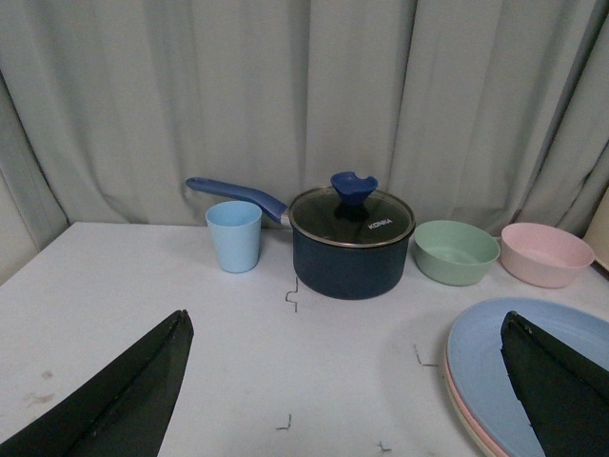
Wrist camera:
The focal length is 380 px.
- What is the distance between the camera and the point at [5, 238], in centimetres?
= 53
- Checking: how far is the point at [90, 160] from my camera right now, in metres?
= 0.58
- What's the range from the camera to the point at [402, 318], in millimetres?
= 477
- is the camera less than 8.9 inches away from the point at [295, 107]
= Nope
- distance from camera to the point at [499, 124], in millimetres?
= 534
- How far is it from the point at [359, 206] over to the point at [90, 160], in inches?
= 16
